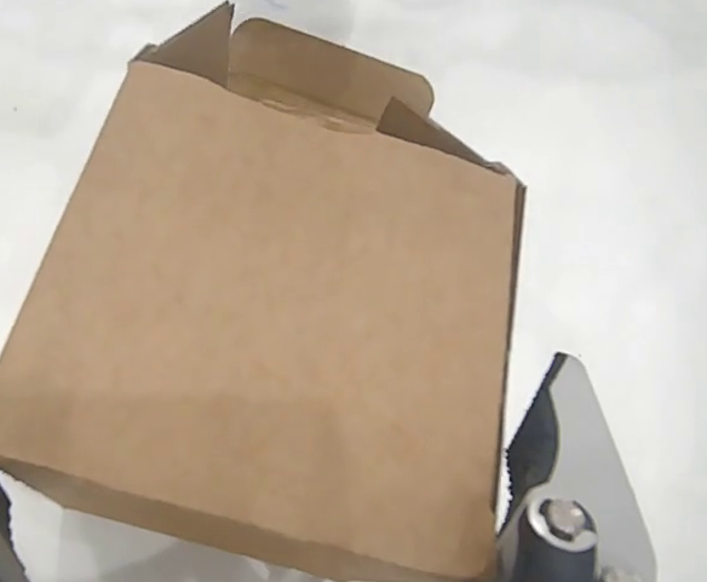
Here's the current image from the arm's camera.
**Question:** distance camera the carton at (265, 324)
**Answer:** 97 mm

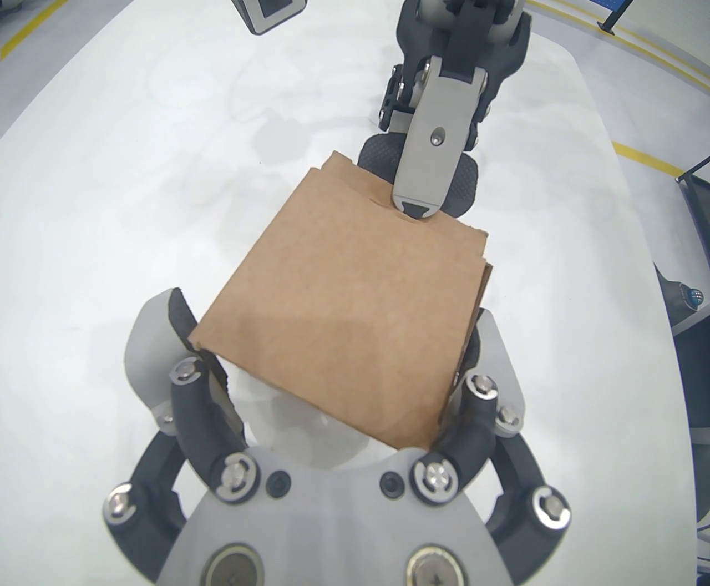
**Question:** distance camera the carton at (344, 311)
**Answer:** 92 mm

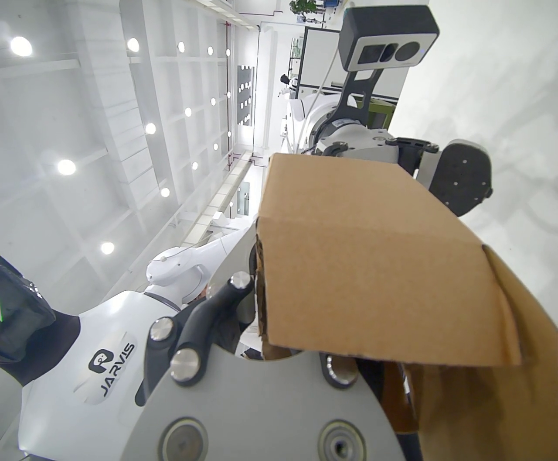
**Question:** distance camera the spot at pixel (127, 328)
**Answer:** 328 mm

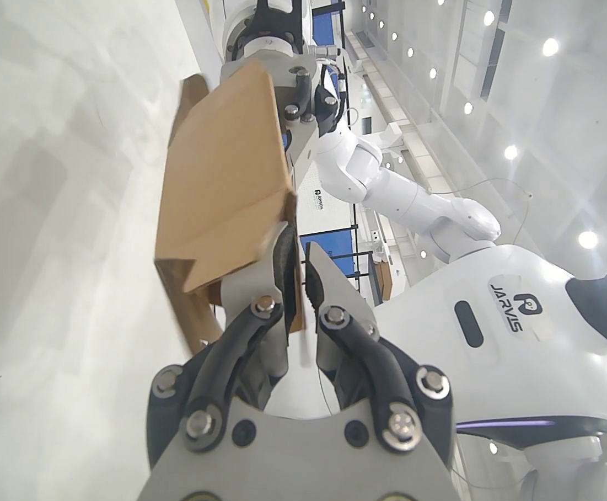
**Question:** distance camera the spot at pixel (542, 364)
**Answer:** 308 mm

